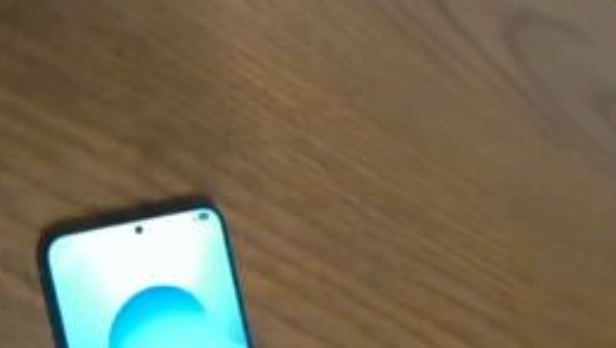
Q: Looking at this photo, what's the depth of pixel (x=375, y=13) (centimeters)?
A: The camera is 41.5 centimeters from pixel (x=375, y=13).
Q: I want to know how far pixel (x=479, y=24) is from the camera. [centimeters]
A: Depth: 46.9 centimeters.
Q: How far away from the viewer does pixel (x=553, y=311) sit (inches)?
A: Roughly 18.4 inches from the viewpoint.
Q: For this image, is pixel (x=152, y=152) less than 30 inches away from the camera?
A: Yes.
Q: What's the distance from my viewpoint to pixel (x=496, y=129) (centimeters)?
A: Around 46.2 centimeters.
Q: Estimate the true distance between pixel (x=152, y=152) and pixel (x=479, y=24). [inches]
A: Somewhere around 9.3 inches.
